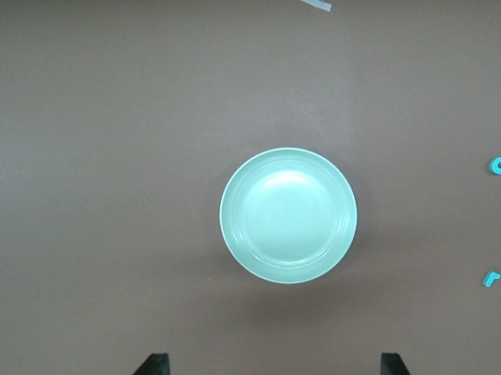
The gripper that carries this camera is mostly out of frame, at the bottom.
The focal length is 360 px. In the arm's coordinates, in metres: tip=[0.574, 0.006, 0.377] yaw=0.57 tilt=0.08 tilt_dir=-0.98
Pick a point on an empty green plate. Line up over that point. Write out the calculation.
Empty green plate: at (288, 215)
Where the gripper would land: (291, 226)
Error right in the image ≈ -0.004 m
Error up in the image ≈ 0.016 m
Image right, in the arm's axes = (cos(yaw), sin(yaw)) = (cos(0.57), sin(0.57)) = (0.842, 0.540)
Image up, in the arm's axes = (-sin(yaw), cos(yaw)) = (-0.540, 0.842)
Move = error right × image right + error up × image up = -0.004 × (0.842, 0.540) + 0.016 × (-0.540, 0.842) = (-0.012, 0.011) m
New position = tip + move = (0.574, 0.006) + (-0.012, 0.011) = (0.562, 0.017) m
Distance to move = √((-0.012)² + 0.011²) = 0.016 m
Lined up before moving (within 0.02 m)? 0.016 < 0.02, so yes
